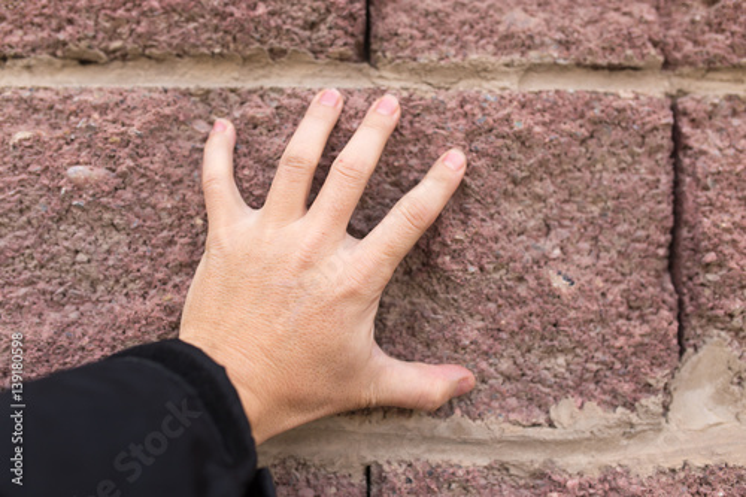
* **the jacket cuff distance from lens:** 0.450 m
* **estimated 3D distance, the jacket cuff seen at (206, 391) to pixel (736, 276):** 0.324 m
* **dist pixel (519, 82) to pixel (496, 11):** 0.047 m
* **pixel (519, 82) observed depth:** 0.531 m
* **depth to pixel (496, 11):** 0.530 m
